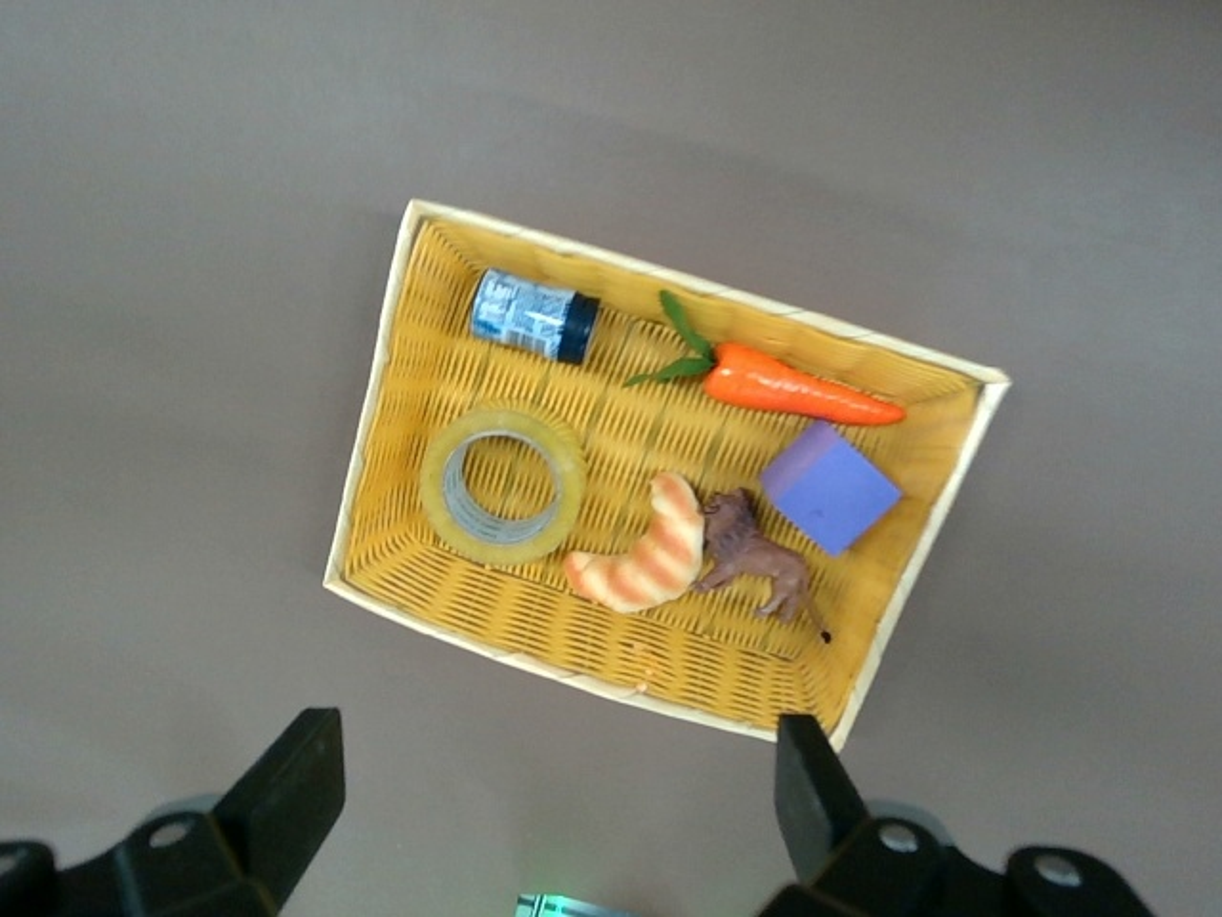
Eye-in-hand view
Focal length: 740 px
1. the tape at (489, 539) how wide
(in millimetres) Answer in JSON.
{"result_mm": 111}
